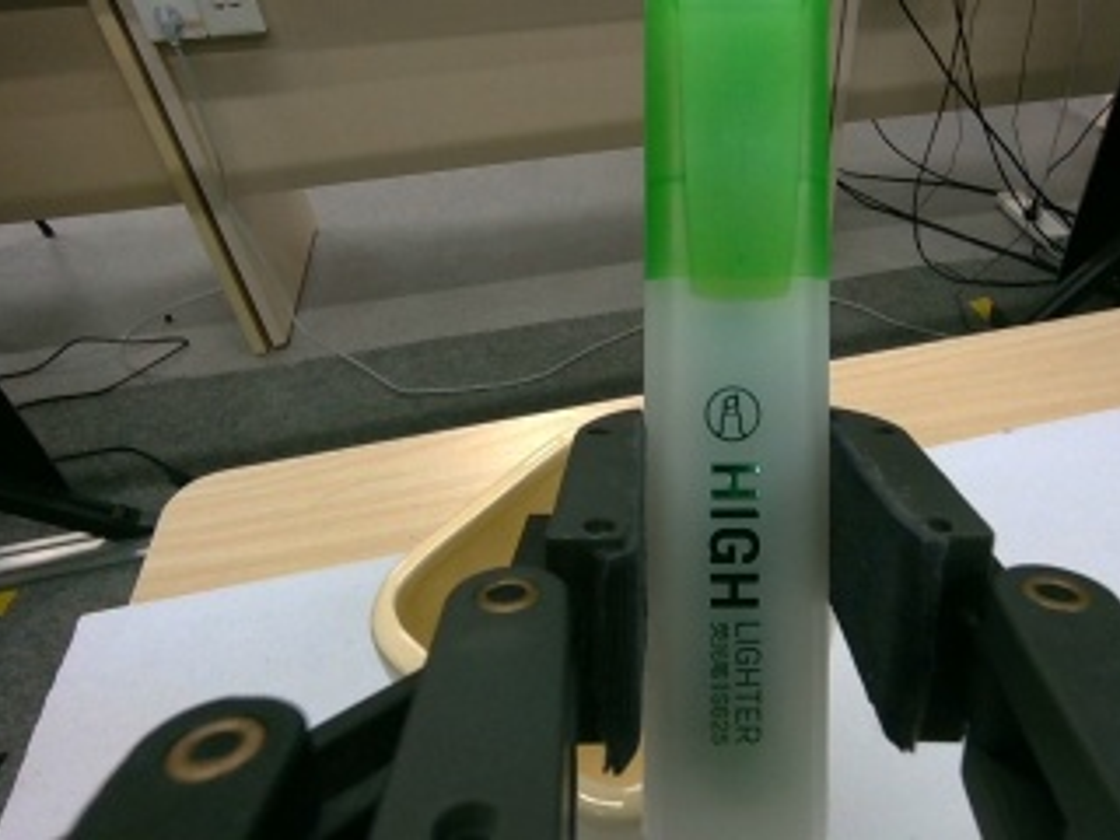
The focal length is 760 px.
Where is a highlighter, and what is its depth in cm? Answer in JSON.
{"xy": [736, 50], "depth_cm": 8.5}
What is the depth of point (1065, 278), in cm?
139.4
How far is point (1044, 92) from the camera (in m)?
1.550
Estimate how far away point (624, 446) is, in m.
0.092
